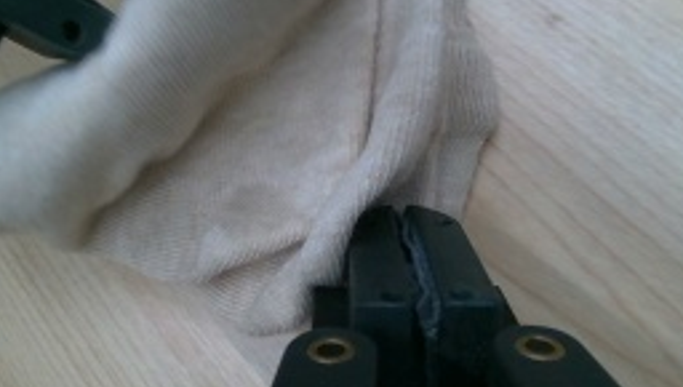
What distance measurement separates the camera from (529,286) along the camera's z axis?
4.12 inches

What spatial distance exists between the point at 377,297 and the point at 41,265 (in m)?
0.11

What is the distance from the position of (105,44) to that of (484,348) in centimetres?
6.9

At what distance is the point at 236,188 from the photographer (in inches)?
4.38

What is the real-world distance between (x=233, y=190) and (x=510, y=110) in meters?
0.06

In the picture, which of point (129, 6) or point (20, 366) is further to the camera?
point (20, 366)

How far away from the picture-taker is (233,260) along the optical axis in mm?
106

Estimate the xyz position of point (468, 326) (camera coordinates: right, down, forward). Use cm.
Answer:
(1.4, 1.5, 6.5)

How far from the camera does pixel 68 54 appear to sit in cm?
8.8

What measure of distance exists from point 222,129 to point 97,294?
5.4 cm

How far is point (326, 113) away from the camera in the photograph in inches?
4.43

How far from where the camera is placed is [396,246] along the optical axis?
0.266ft

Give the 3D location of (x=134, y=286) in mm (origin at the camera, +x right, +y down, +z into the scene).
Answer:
(-47, 21, 131)

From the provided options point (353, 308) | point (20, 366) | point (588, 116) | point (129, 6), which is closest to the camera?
point (353, 308)

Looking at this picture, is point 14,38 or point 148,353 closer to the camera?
point 14,38

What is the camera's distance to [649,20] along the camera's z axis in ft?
0.36

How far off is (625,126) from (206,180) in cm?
8.0

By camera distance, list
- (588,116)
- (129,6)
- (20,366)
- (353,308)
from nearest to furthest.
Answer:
(353,308)
(129,6)
(588,116)
(20,366)

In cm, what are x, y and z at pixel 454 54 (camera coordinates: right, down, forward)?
(2.2, -2.6, 11.1)

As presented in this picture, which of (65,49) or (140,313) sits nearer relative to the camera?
(65,49)

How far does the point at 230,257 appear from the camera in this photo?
0.346 feet

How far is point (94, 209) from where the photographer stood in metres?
0.10
